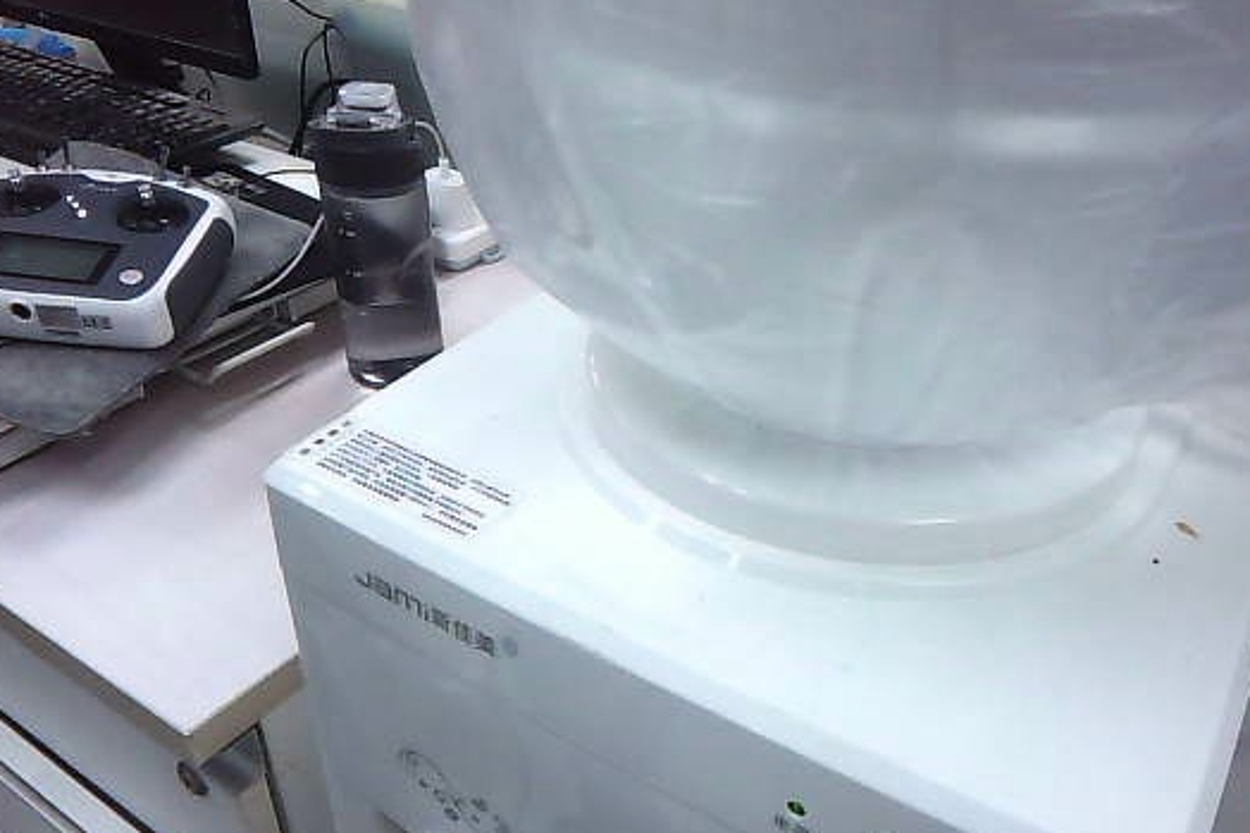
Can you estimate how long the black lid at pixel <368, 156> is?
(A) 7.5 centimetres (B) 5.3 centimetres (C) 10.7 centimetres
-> (A)
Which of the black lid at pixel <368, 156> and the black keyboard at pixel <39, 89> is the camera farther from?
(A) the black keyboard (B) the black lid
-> (A)
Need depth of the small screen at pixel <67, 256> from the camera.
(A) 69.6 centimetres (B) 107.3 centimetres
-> (A)
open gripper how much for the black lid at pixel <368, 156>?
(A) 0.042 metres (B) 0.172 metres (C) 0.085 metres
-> (A)
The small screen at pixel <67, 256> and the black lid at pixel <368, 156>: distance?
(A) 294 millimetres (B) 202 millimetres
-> (B)
